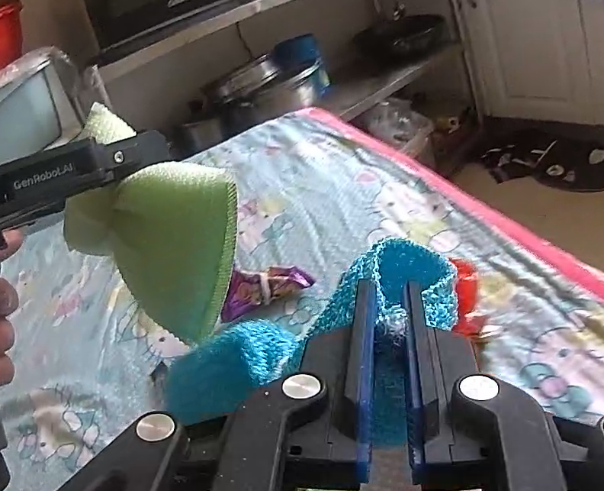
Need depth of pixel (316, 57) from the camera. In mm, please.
1254 millimeters
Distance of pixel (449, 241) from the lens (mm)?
394 millimeters
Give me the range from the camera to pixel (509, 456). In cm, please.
6.0 centimeters
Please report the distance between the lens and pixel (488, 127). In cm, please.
158.5 centimeters
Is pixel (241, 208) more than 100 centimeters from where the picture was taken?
no
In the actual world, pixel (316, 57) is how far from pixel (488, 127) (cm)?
73.9 centimeters
